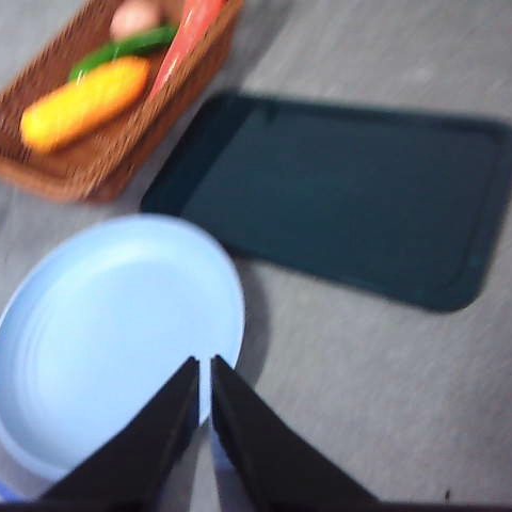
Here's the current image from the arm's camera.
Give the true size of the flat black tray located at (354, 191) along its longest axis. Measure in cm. 26.7
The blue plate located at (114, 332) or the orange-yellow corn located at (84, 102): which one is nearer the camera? blue plate
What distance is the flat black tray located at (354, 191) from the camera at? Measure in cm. 35.5
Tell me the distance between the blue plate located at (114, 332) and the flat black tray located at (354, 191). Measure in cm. 20.9
